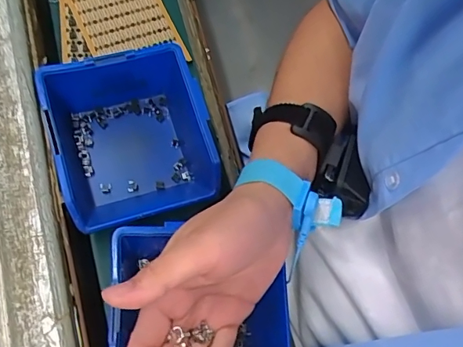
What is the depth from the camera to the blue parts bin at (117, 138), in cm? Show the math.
Edge pixels: (112, 54), (152, 217)
Real size across the line of sight ≈ 14.3 cm
Apparent size = √((152 − 112)² + (217 − 54)²) = 168 px
Focal length ≈ 460 px
Depth = focal length × real size ÷ apparent size = 460 × 14.3 ÷ 168 = 39.2 cm
